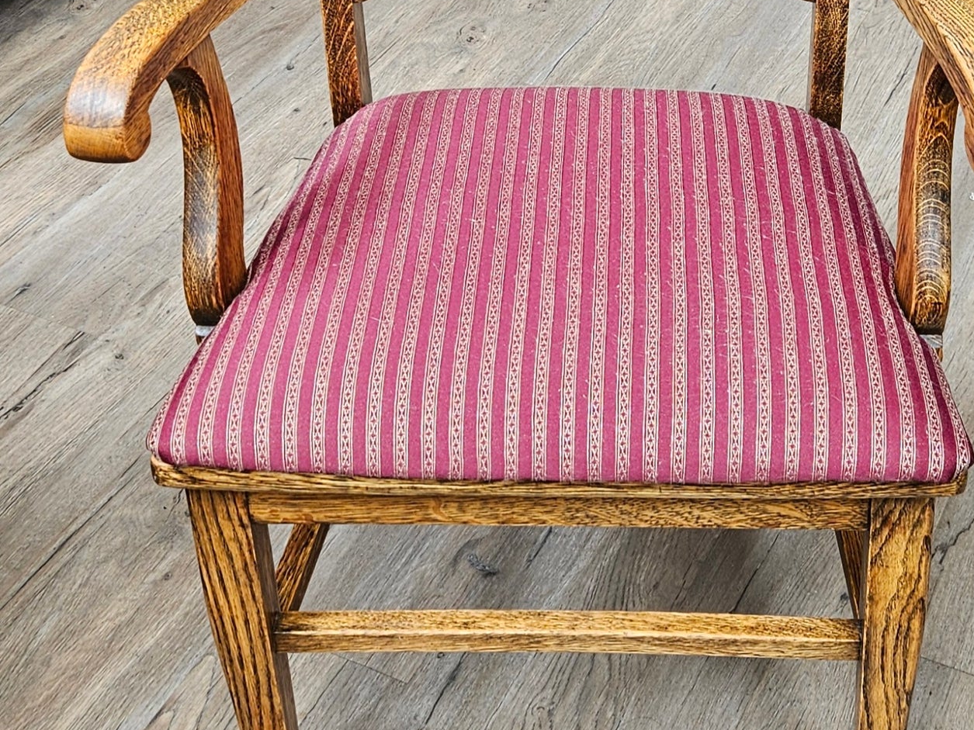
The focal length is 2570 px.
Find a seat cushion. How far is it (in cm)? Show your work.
Position in the image: (575, 308)
Endpoints: (225, 314), (890, 301)
Span in the image = √((890 - 225)² + (314 - 301)²) = 665 px
True span ≈ 42.8 cm
Depth = focal length · true span / span in the image = 2570 · 42.8 / 665 = 165.4 cm
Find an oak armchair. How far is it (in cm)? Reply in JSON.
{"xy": [570, 202], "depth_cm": 175.1}
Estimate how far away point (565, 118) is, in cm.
183.8
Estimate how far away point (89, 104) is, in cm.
154.6
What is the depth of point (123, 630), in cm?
209.1
